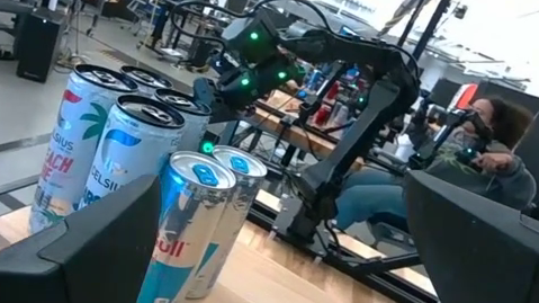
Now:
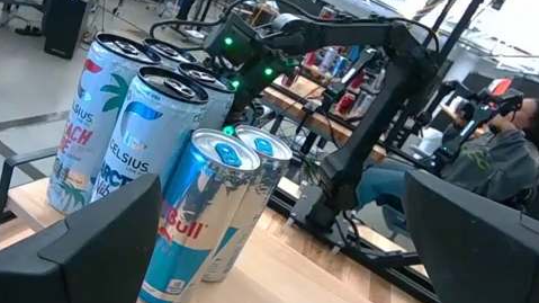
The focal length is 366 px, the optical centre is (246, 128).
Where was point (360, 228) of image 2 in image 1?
[340, 236]
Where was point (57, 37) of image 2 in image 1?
[30, 61]
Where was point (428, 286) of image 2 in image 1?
[409, 290]
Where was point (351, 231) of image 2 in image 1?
[332, 240]
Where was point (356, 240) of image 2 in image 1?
[337, 249]
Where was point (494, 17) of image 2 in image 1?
[459, 26]
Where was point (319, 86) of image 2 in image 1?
[294, 99]
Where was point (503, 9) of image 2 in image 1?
[466, 18]
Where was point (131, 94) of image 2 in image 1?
[110, 122]
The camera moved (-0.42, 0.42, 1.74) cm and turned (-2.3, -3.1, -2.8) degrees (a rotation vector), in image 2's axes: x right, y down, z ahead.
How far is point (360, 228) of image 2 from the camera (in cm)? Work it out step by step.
Same point in image 1: (340, 236)
Lens distortion: small
Without the rotation = (340, 236) rotated by (2.3, 3.1, 2.8) degrees = (355, 227)
Shift in x = 355 - 360 = -5 px, too small to triangulate
Estimated depth: about 87.6 cm
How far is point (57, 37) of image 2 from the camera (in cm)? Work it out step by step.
Same point in image 1: (30, 61)
Lens distortion: small
Without the rotation = (30, 61) rotated by (2.3, 3.1, 2.8) degrees = (58, 38)
Shift in x = 58 - 57 = 1 px, too small to triangulate
Estimated depth: about 335.0 cm
